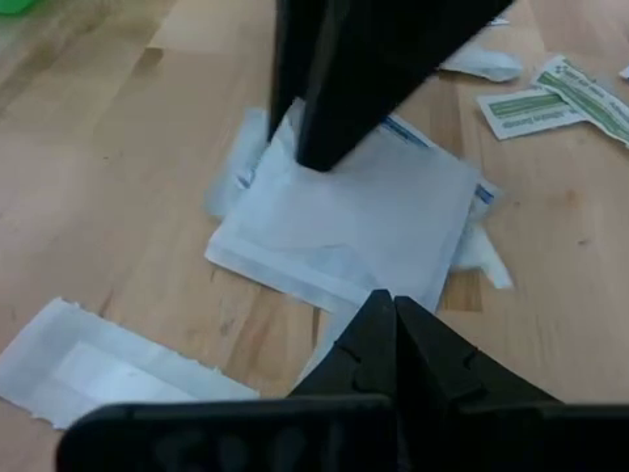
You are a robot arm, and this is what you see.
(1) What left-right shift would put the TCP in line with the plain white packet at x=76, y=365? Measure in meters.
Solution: 0.078 m to the left
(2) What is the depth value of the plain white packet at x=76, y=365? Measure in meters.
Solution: About 0.101 m
